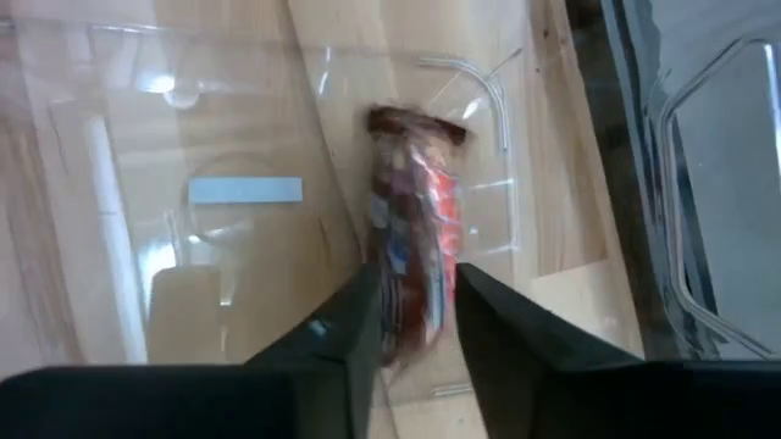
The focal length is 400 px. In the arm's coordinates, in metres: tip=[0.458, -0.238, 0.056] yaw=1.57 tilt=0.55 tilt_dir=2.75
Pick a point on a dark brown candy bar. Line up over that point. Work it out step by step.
Dark brown candy bar: pixel (413, 244)
Where the gripper would land: (400, 283)
Offset right in the image ≈ 0.004 m
Offset up in the image ≈ 0.013 m
Image right, in the arm's axes = (cos(yaw), sin(yaw)) = (cos(1.57), sin(1.57)) = (0.001, 1.000)
Image up, in the arm's axes = (-sin(yaw), cos(yaw)) = (-1.000, 0.001)
Move = offset right × image right + offset up × image up = 0.004 × (0.001, 1.000) + 0.013 × (-1.000, 0.001) = (-0.013, 0.004) m
New position = tip + move = (0.458, -0.238) + (-0.013, 0.004) = (0.445, -0.234) m
Length of the move = √((-0.013)² + 0.004²) = 0.014 m
Lined up already (within 0.02 m)? 0.014 < 0.02, so yes
